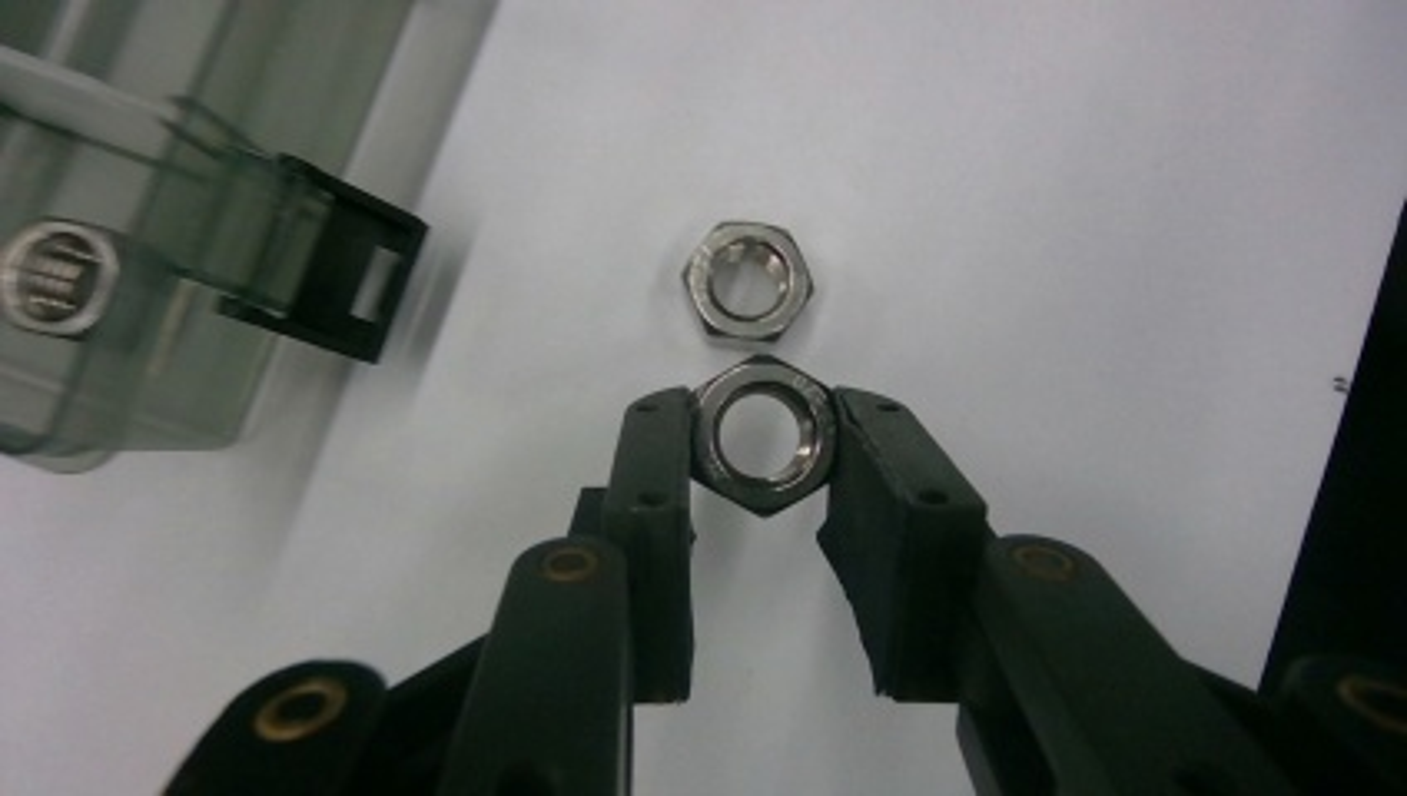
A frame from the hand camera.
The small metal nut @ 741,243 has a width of 22 millimetres.
